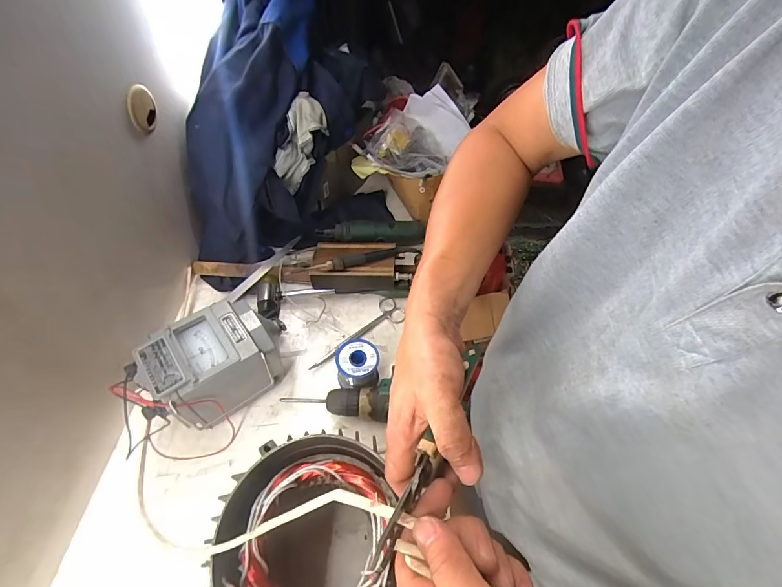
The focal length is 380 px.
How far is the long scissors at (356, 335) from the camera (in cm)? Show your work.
Edge pixels: (308, 369), (401, 318)
Physical size parallel to the image plane ≈ 18.0 cm
Apparent size = √((401 − 308)² + (369 − 318)²) = 106 px
Distance from the camera = focal length × physical size / apparent size = 380 × 18.0 / 106 = 64.5 cm
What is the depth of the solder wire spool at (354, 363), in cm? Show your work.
Edge pixels: (358, 338), (358, 388)
Physical size parallel to the image plane ≈ 7.6 cm
Apparent size = 388 − 338 = 50 px
Distance from the camera = focal length × physical size / apparent size = 380 × 7.6 / 50 = 57.8 cm
